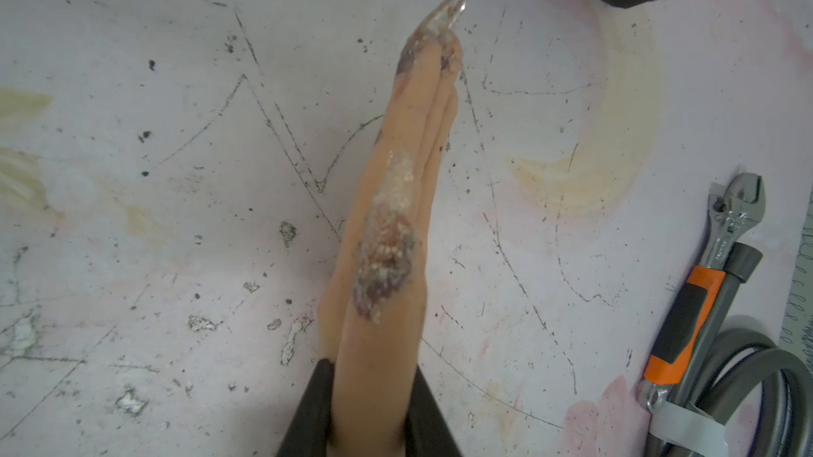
In the photo, does the white strap appear to the left of the hand?
No.
